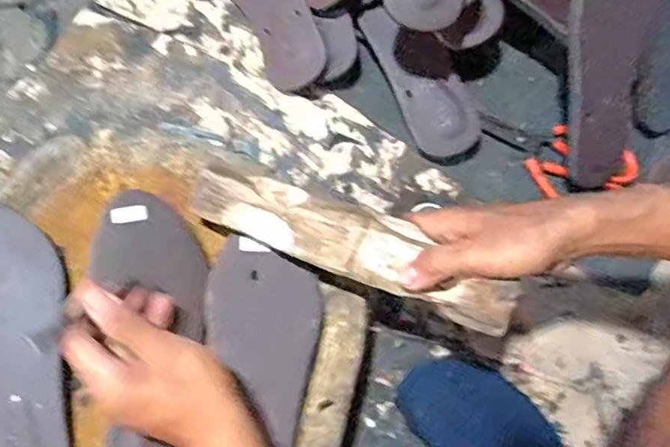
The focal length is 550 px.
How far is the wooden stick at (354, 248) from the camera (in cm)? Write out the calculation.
Endpoints: (196, 178), (516, 306)
Actual size ≈ 27.6 cm
Apparent size = sqrt((516 - 196)^2 + (306 - 178)^2) = 345 px
Depth = focal length * actual size / apparent size = 550 * 27.6 / 345 = 44.0 cm
